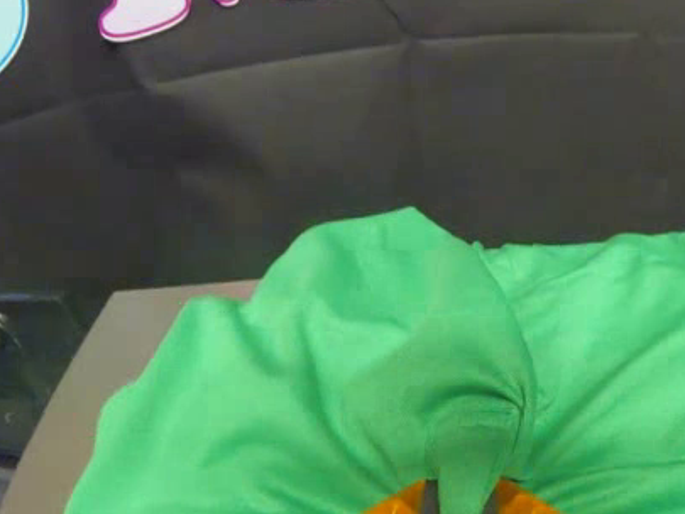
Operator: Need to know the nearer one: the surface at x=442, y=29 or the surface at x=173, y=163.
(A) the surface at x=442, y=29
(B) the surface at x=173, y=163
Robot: A
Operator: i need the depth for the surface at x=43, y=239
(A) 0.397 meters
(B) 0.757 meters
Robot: B
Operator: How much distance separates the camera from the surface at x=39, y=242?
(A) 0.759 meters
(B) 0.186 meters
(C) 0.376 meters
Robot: A
